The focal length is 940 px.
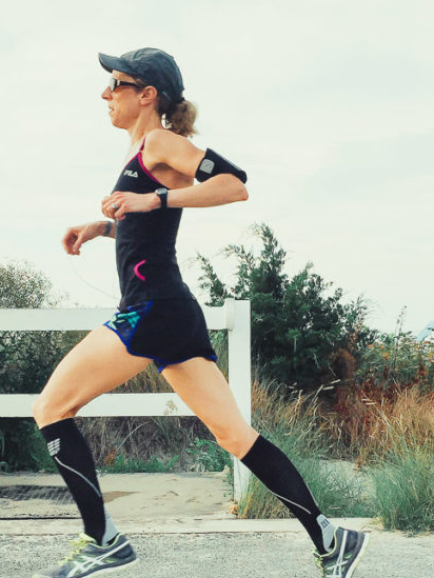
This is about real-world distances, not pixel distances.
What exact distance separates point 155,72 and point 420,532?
330 centimetres

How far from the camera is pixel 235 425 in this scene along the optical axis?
3.80m

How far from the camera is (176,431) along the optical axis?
959cm

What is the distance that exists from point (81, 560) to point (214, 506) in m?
2.74

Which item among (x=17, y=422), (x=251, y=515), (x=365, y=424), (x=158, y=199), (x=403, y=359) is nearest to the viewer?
(x=158, y=199)

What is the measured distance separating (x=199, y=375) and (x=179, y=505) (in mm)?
2933

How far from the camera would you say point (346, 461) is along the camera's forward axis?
9558 mm

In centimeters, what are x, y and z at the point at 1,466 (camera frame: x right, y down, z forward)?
(-190, 157, 824)

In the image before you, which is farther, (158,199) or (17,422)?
(17,422)

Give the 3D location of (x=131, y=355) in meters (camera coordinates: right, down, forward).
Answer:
(-0.34, 0.26, 3.74)

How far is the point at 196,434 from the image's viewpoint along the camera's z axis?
9568 millimetres

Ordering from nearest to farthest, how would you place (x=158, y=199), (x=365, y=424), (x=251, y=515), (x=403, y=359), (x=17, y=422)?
(x=158, y=199) < (x=251, y=515) < (x=17, y=422) < (x=365, y=424) < (x=403, y=359)

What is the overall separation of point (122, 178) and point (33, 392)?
5413mm

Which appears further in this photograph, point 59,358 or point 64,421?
point 59,358

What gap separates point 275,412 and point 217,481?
1.71m

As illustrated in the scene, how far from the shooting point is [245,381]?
6.71 meters

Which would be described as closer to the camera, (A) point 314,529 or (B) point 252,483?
(A) point 314,529

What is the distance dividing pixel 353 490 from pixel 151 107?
3.75m

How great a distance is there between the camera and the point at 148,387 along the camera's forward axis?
9.50 metres

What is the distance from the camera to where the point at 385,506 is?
579 cm

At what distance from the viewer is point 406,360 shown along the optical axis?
12143mm

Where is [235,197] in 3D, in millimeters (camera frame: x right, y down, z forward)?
(72, -358, 3728)

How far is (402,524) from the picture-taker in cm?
578
